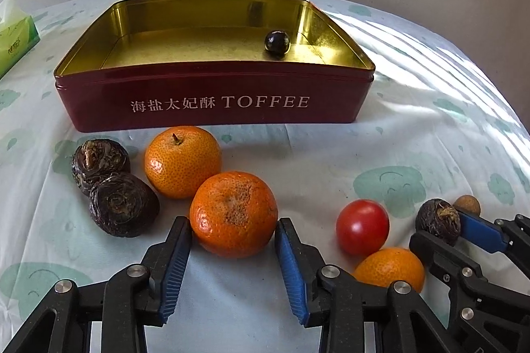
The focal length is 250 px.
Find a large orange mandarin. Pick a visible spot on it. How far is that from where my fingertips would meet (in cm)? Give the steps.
Where the fingertips would meet: at (231, 223), depth ~ 13.1 cm
Large orange mandarin: at (233, 210), depth ~ 10.4 cm
Ahead = object depth - fingertip depth = 10.4 - 13.1 = -2.7 cm
Right of the fingertips ~ 0.1 cm
Down from the fingertips ~ -1.3 cm
Straight-line distance = sqrt(ahead**2 + right**2 + down**2) = sqrt((-2.7)**2 + 0.1**2 + (-1.3)**2) = 3.0 cm
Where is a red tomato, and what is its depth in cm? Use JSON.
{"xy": [362, 223], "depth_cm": 10.7}
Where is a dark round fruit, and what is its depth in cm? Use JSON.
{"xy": [125, 205], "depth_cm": 11.4}
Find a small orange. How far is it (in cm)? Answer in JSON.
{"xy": [389, 265], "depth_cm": 9.0}
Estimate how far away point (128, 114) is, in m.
0.161
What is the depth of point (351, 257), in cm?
12.1
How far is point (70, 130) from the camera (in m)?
0.169
